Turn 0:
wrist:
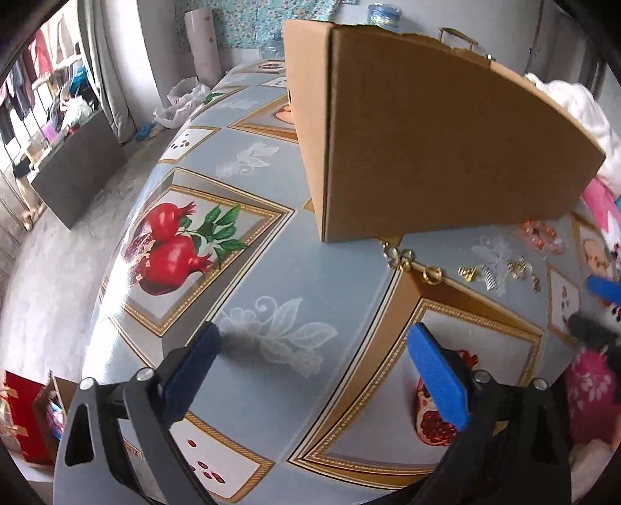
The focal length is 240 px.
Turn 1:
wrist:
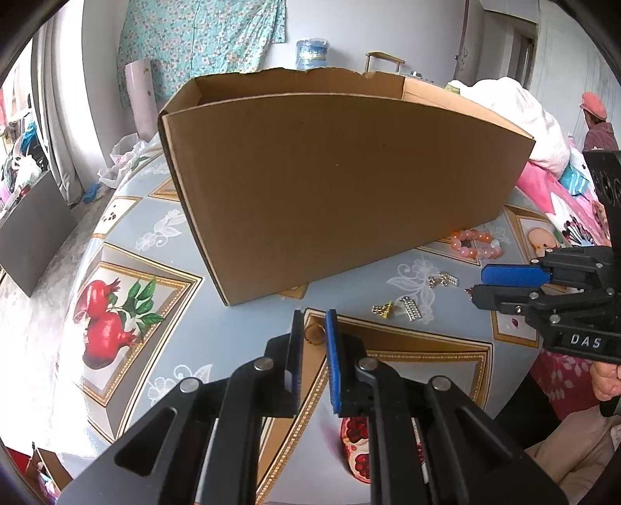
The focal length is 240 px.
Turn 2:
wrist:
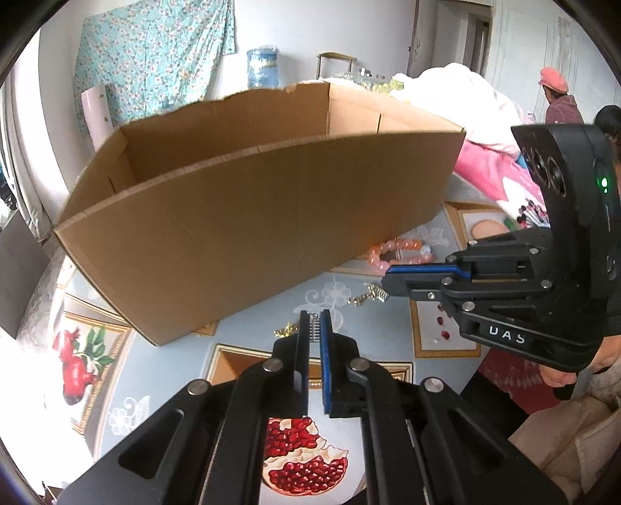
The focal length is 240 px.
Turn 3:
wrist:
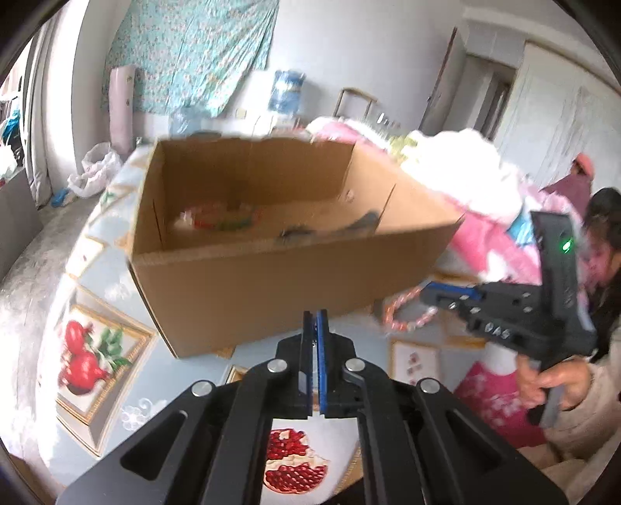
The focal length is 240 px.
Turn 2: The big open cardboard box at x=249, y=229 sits 11.5 cm from the camera.
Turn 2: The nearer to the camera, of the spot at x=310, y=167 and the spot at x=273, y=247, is the spot at x=310, y=167.
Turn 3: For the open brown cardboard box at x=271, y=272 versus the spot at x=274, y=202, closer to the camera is the open brown cardboard box at x=271, y=272.
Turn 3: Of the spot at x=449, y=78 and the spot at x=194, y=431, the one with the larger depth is the spot at x=449, y=78.
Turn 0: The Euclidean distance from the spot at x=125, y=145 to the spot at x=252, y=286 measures 176.2 cm.
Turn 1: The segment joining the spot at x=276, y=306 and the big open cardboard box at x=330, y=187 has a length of 7.8 cm.
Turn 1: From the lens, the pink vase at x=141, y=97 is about 105.8 cm away.
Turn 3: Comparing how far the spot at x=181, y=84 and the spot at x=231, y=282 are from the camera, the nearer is the spot at x=231, y=282.
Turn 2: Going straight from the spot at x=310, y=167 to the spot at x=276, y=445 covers 15.1 cm.
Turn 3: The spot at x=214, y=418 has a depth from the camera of 6.0 cm.
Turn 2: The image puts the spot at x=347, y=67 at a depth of 170.1 cm.
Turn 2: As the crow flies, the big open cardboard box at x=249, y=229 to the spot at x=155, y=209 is 4.8 cm.
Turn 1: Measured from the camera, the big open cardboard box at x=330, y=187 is 9.7 cm away.
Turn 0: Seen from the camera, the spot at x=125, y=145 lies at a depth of 111.1 cm.
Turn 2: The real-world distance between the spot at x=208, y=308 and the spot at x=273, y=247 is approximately 5.7 cm.
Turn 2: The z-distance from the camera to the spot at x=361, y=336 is 15.4 cm.
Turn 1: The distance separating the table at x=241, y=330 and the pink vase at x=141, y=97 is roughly 191.2 cm.
